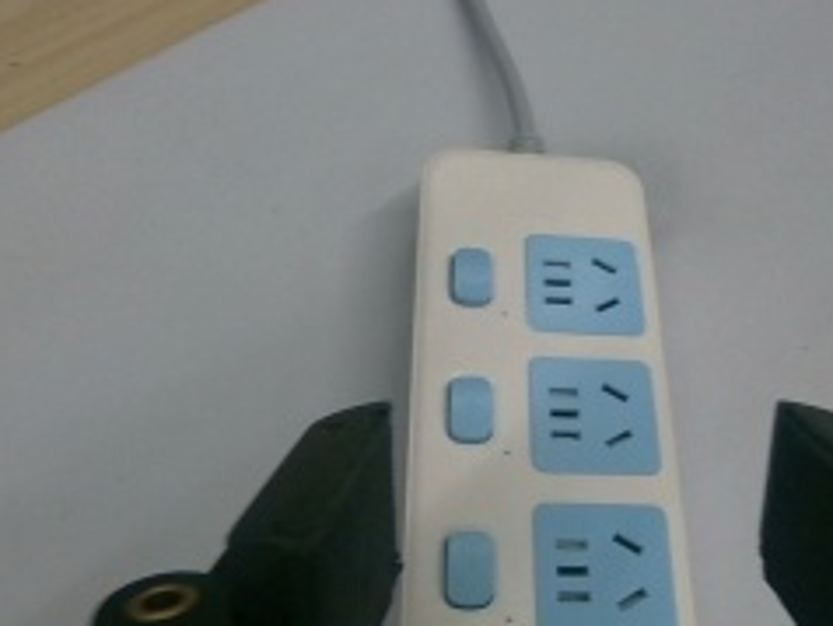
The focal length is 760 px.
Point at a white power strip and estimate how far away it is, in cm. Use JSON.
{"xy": [547, 610], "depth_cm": 18.4}
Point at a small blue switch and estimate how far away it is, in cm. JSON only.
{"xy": [470, 543], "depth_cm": 18.7}
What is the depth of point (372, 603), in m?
0.089
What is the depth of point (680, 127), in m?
0.298
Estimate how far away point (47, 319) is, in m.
0.228
